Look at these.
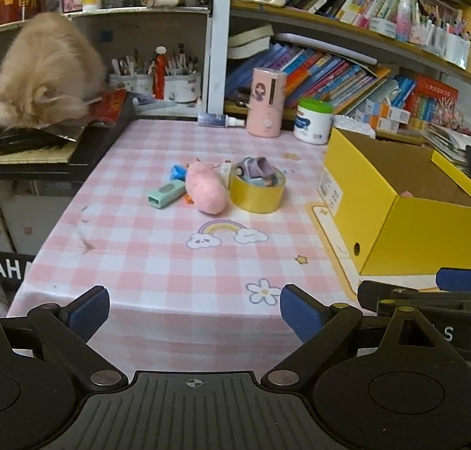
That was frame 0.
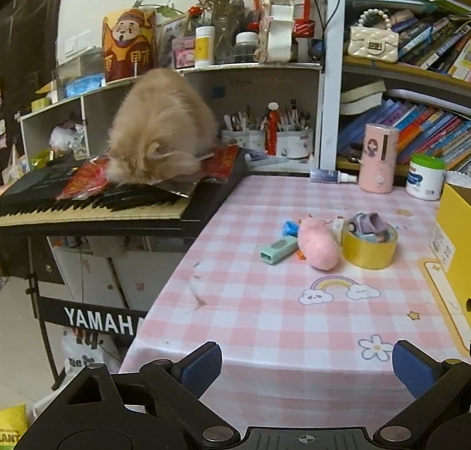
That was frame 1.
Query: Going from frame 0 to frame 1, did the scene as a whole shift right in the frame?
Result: yes
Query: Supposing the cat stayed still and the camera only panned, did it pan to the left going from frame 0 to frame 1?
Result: yes
